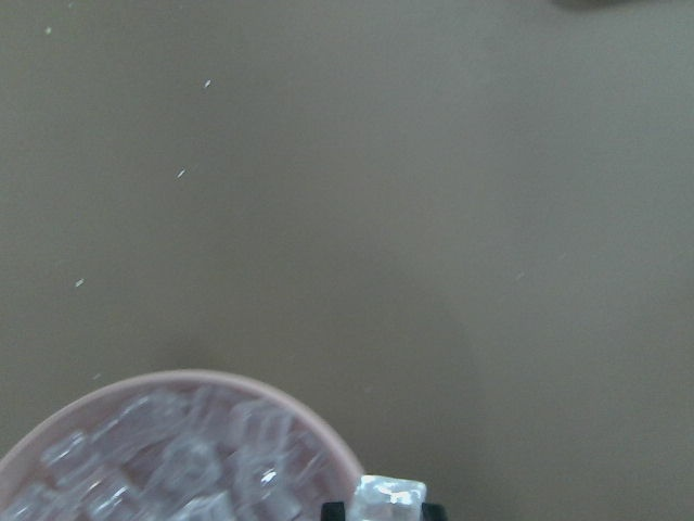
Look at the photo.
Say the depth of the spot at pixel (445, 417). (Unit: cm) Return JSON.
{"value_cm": 32.5}

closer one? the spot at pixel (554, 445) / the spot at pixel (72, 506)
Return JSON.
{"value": "spot at pixel (72, 506)"}

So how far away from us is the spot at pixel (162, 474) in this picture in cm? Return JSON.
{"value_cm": 25.9}

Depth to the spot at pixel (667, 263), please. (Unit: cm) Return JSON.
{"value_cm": 34.9}

